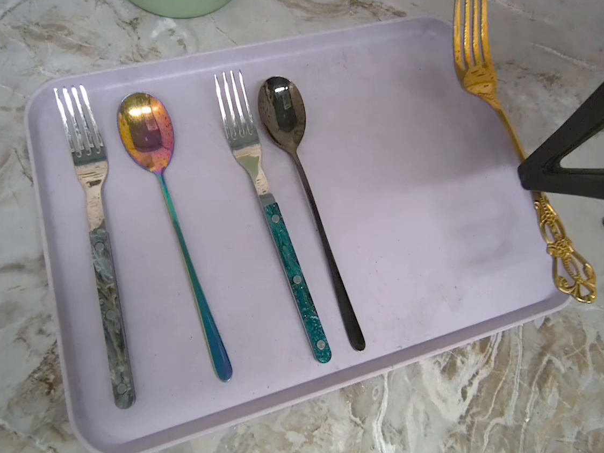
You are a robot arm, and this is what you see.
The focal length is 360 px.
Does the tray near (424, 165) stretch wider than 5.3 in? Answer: Yes
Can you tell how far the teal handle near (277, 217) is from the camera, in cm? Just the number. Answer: 26.8
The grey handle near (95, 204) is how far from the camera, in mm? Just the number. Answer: 261
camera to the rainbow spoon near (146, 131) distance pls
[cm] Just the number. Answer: 26.5
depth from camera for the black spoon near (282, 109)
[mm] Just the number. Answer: 283
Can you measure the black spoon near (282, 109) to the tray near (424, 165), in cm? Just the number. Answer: 12.8
